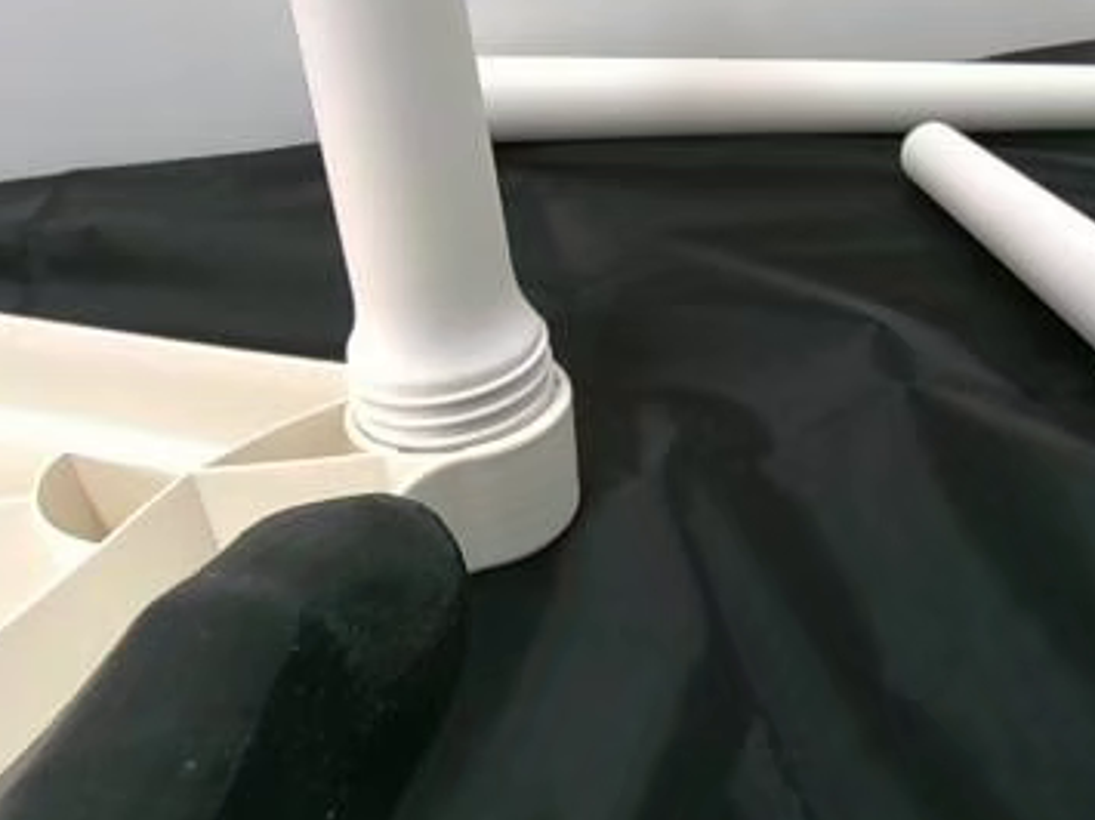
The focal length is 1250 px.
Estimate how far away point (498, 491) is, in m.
0.278
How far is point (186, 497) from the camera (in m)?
0.253
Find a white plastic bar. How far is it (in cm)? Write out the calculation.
Location: (448, 346)
Edges: (310, 87), (474, 58)
Size in the image = √((474 − 310)² + (87 − 58)²) = 167 px
Real size ≈ 3.4 cm
Distance from the camera = focal length × real size / size in the image = 1250 × 3.4 / 167 = 25.4 cm
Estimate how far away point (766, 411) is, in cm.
34.9
